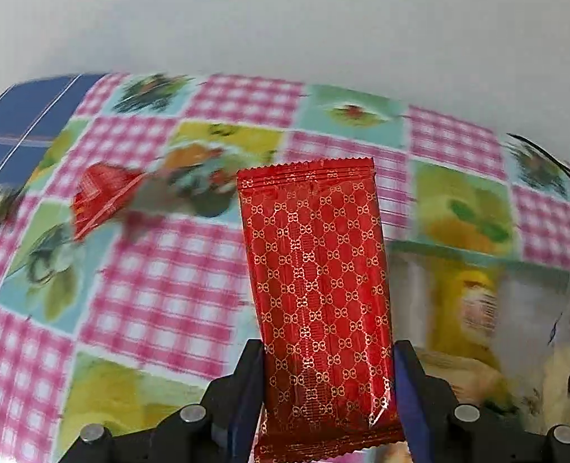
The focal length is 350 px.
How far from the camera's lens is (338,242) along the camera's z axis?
12.5 cm

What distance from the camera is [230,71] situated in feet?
1.31

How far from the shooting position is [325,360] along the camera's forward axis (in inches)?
4.33

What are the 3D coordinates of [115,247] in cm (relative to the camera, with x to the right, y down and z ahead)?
(-14.6, 1.1, 27.0)

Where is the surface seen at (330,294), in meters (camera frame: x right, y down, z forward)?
(0.016, 0.022, 0.117)

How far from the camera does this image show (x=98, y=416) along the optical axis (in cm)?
19.3

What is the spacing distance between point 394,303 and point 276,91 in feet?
0.88

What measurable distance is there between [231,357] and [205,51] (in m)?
0.36

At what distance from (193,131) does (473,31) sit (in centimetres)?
32.3

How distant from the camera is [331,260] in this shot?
122mm

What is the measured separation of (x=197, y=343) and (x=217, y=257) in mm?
70

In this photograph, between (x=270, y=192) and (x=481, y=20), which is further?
(x=481, y=20)

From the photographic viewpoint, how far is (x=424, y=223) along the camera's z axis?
0.933 ft

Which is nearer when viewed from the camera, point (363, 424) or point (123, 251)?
point (363, 424)

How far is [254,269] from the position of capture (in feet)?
0.41

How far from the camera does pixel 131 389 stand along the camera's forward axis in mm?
207

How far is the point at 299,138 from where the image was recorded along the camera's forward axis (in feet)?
1.10

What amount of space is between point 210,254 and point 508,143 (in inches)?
14.62

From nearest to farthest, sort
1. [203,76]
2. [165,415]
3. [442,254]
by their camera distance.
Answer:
[165,415] → [442,254] → [203,76]

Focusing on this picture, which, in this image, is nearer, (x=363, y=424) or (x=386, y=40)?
(x=363, y=424)

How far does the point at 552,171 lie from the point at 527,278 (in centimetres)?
19.6

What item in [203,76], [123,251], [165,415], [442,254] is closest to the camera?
[165,415]

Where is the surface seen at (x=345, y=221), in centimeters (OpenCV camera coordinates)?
(2.3, -0.4, 12.8)
